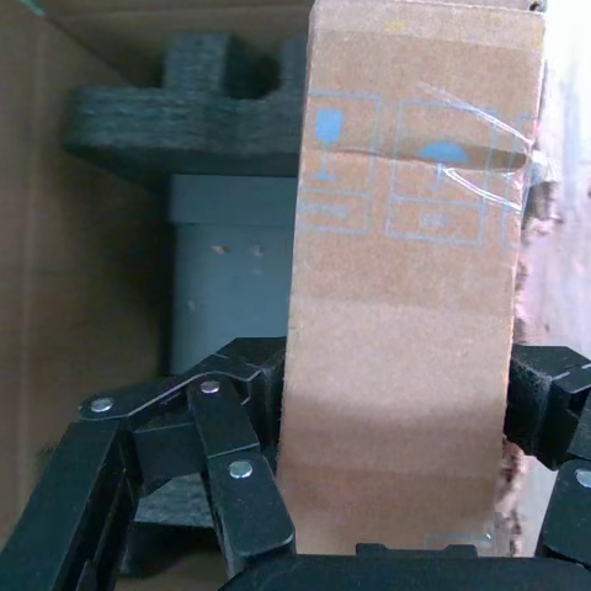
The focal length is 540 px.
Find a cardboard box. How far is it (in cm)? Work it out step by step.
Location: (425, 68)
Edge pixels: (294, 267), (512, 283)
Apparent span = √((512 − 294)² + (283 − 267)²) = 219 px
Real span ≈ 4.9 cm
Depth = focal length × real span / apparent span = 540 × 4.9 / 219 = 12.1 cm
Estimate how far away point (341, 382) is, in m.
0.12
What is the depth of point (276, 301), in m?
0.46
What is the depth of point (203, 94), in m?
0.35
